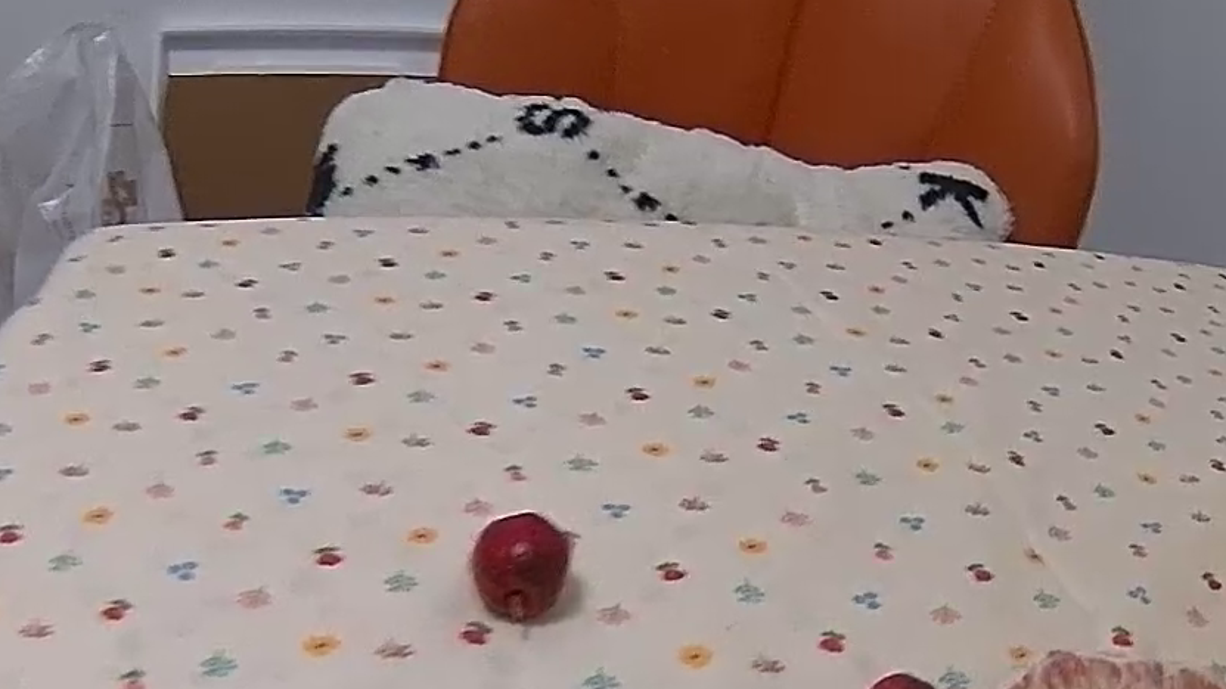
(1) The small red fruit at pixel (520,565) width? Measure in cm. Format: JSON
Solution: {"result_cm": 2.4}
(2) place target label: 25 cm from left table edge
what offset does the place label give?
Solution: 25 cm from the left table edge
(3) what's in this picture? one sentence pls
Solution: A small round red object sits on a cream tablecloth with a colorful little print, with an orange chair and a fluffy white item with black markings behind the table.
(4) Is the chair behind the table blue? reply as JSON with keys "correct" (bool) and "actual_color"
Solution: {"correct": false, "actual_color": "orange"}
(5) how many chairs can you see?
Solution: There is one chair in view.
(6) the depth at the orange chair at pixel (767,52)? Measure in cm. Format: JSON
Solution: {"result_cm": 78.9}
